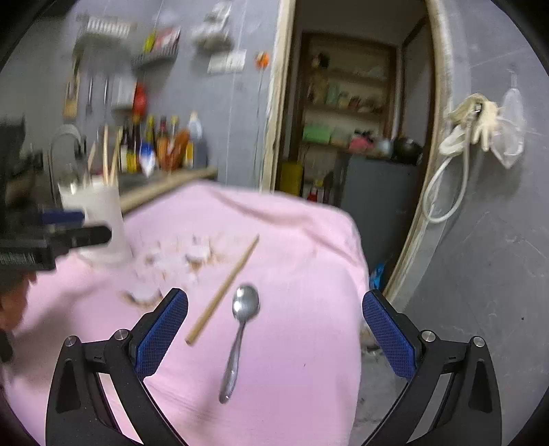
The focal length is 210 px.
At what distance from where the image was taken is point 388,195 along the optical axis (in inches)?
43.49

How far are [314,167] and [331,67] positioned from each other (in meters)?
1.107

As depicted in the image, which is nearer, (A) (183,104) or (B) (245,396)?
(B) (245,396)

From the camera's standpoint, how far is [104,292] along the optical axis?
209 millimetres

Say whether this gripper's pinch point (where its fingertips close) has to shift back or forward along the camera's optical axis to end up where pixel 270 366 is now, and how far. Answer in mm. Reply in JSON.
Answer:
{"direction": "forward", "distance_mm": 37}

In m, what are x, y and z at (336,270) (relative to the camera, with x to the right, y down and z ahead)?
(0.098, 0.063, 0.311)

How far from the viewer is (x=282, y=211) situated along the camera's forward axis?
1.473 ft

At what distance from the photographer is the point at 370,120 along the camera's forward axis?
1.725 m

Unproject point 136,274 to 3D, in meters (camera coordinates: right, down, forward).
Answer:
(-0.197, 0.065, 0.255)

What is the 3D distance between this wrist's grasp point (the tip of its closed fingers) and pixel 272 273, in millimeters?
175

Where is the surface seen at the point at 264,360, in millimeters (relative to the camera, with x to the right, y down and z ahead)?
(-8, 124, 172)

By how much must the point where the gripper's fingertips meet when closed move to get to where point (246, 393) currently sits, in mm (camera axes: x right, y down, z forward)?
(-24, 104, 11)

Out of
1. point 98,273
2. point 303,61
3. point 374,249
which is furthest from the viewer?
point 303,61

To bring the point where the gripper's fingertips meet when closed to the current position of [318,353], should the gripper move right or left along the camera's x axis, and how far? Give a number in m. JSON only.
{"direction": "right", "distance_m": 0.044}

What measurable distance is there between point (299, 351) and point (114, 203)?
29.7cm

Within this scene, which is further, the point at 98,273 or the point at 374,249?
the point at 374,249

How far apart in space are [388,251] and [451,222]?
24.01 inches

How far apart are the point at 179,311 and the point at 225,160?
87.7 centimetres

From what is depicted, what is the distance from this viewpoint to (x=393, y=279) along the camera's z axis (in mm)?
947

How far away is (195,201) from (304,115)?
70.21 inches

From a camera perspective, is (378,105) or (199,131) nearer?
(199,131)

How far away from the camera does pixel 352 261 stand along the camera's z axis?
1.105 ft

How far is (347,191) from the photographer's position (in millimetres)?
1146

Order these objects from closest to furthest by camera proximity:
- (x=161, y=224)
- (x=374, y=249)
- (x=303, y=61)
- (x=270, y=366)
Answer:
(x=270, y=366) < (x=161, y=224) < (x=374, y=249) < (x=303, y=61)

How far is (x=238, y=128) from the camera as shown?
809 mm

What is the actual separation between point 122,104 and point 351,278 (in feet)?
3.753

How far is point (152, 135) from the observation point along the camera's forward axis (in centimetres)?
82.4
